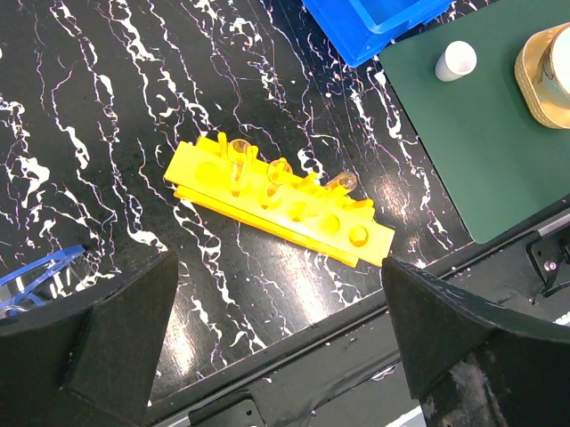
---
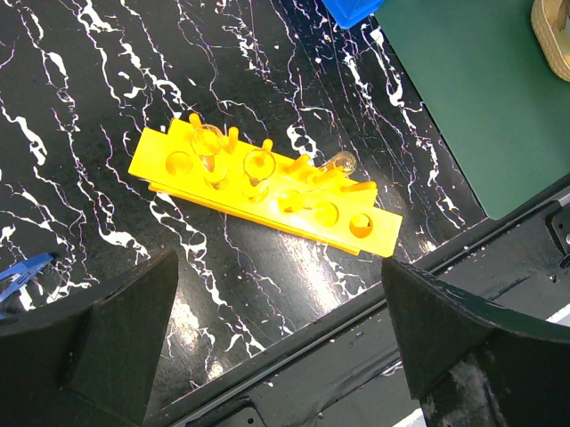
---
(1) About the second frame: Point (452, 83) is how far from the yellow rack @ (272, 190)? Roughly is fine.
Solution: approximately 29 centimeters
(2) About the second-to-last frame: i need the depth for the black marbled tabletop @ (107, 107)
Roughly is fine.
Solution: approximately 41 centimeters
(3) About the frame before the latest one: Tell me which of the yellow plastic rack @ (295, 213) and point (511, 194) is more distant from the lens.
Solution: point (511, 194)
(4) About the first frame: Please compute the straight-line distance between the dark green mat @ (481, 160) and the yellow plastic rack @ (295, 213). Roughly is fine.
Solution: approximately 31 centimeters
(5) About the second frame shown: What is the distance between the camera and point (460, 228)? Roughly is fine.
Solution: approximately 41 centimeters
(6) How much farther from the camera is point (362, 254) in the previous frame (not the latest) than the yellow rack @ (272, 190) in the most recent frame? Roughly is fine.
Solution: 6 centimeters
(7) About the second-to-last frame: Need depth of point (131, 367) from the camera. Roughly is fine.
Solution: approximately 10 centimeters
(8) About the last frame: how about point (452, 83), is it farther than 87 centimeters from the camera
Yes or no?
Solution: no
